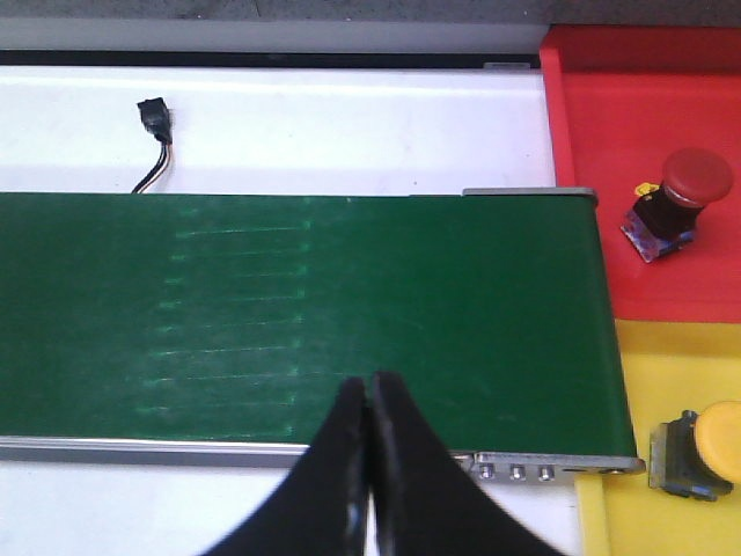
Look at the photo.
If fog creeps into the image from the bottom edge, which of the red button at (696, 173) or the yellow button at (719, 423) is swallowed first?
the yellow button
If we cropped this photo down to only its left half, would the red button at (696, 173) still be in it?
no
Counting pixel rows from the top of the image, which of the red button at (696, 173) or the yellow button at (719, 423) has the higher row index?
the yellow button
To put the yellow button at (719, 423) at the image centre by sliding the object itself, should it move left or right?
left
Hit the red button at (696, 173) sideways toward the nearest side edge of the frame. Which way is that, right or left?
right
